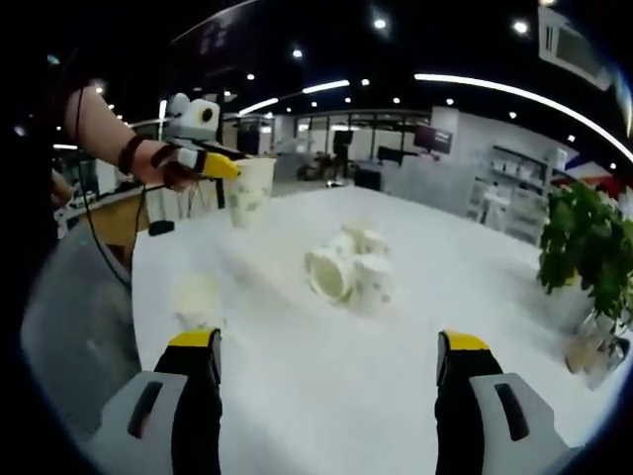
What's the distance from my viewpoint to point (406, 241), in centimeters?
Approximately 55.8cm.
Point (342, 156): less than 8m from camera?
Yep.
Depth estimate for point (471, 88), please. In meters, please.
Approximately 2.585m.
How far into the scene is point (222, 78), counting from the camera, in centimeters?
Approximately 320.9cm.
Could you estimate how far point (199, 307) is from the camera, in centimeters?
Approximately 17.9cm.
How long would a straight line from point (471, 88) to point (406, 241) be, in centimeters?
Approximately 454.8cm.
